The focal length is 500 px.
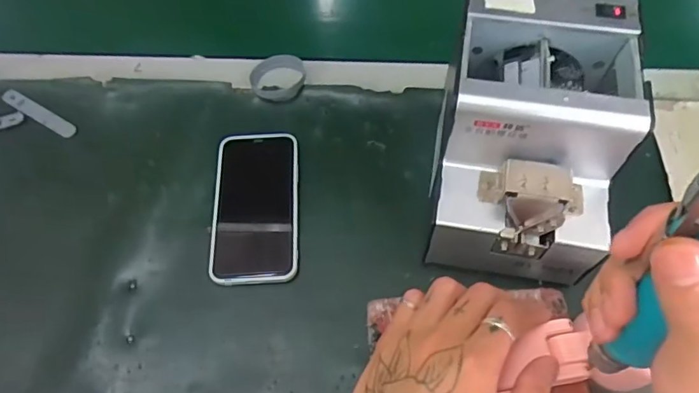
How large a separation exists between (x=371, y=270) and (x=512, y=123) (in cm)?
17.2

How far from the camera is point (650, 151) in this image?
0.475 m

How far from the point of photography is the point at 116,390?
0.384 m

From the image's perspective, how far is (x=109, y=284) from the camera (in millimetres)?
427

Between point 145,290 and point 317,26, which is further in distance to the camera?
point 317,26

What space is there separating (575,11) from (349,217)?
241 millimetres

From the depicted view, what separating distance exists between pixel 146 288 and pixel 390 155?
0.808ft

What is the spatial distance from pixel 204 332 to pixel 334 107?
0.243m

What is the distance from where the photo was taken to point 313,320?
0.409m

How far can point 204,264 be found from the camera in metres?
0.426

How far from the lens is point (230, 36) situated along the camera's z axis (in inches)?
53.41

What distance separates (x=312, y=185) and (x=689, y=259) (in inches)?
12.77

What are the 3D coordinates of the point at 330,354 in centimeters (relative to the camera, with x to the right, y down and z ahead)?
(-1.5, 12.4, 39.7)

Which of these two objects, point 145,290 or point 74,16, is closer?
point 145,290

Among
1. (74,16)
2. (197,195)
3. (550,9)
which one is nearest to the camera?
(550,9)

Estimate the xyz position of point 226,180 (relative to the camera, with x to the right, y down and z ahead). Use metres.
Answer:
(-0.113, -0.014, 0.465)

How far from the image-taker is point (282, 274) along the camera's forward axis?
1.391ft

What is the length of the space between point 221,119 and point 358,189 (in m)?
0.156

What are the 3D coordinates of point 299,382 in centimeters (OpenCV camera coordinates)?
(-3.9, 14.4, 39.0)

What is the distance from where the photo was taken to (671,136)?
0.481 meters

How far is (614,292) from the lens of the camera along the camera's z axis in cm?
24.6

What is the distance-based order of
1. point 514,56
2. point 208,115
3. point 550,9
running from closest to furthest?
1. point 550,9
2. point 514,56
3. point 208,115

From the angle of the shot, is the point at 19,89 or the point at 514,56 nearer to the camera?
the point at 514,56
